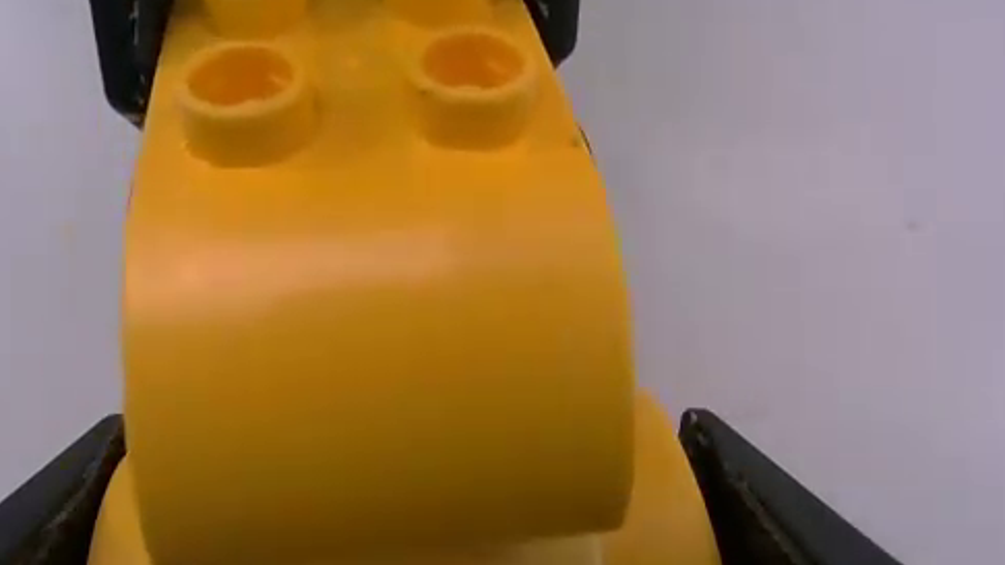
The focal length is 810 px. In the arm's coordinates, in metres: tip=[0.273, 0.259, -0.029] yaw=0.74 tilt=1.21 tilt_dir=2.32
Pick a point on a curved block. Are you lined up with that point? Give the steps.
Curved block: at (377, 344)
Going straight down, the gripper lands at: (415, 462)
Gap right in the image ≈ -0.002 m
Gap up in the image ≈ -0.012 m (measured in the arm's xy plane; from this camera angle, the point appears above the landing spot)
Image right, in the arm's axes = (cos(yaw), sin(yaw)) = (cos(0.74), sin(0.74)) = (0.738, 0.674)
Image up, in the arm's axes = (-sin(yaw), cos(yaw)) = (-0.674, 0.738)
Move = gap right × image right + gap up × image up = -0.002 × (0.738, 0.674) + (-0.012) × (-0.674, 0.738) = (0.007, -0.010) m
Goal = tip + move = (0.273, 0.259) + (0.007, -0.010) = (0.280, 0.249) m
Length of the move = √(0.007² + (-0.010)²) = 0.012 m
Lined up (within 0.02 m)? 0.012 < 0.02, so yes
